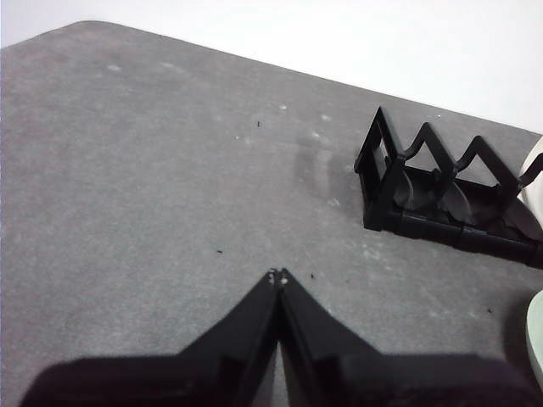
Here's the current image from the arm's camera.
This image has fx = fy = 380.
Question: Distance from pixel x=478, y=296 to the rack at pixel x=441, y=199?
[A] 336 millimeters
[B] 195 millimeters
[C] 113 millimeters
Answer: [C] 113 millimeters

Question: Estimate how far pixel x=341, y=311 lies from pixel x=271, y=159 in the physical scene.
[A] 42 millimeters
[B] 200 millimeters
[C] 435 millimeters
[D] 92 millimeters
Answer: [B] 200 millimeters

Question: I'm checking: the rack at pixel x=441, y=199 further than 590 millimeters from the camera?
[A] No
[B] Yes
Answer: [A] No

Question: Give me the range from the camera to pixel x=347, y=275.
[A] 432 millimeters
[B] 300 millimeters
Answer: [B] 300 millimeters

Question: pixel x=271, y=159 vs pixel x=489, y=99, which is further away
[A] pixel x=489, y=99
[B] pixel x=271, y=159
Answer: [A] pixel x=489, y=99

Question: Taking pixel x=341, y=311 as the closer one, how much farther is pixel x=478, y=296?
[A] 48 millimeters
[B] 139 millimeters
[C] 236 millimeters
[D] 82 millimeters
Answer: [A] 48 millimeters

